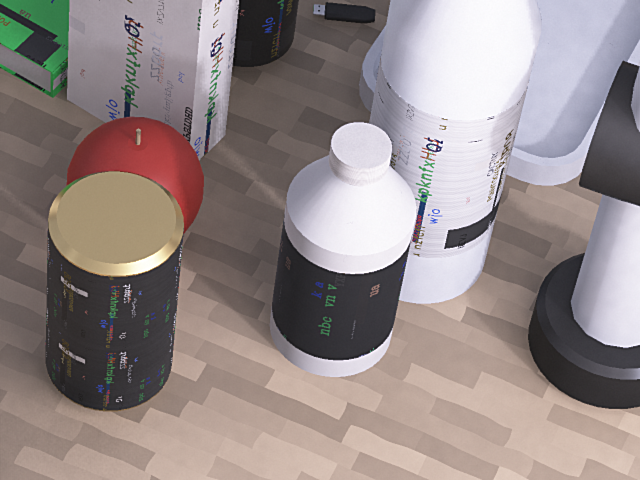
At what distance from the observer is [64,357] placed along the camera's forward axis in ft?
4.005

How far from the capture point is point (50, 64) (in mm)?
1367

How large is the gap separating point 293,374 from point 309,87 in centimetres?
20.6

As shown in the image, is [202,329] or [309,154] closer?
[202,329]

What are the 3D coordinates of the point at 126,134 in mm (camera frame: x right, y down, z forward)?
(-102, -56, 1279)

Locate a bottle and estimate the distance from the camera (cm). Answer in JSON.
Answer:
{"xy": [342, 256], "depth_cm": 119.7}

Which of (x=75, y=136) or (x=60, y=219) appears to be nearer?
(x=60, y=219)

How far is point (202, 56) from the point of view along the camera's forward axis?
1.286 meters

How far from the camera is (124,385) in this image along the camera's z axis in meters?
1.227

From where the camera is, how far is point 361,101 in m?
1.402

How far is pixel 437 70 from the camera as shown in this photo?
1173 mm

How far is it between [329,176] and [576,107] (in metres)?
0.268

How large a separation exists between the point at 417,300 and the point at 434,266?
3.0 centimetres

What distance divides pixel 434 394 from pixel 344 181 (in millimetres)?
152

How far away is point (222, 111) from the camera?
1352 millimetres

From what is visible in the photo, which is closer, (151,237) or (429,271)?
(151,237)

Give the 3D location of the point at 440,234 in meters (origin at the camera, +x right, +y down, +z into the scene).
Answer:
(0.063, -0.003, 1.267)

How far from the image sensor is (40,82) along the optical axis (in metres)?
1.380
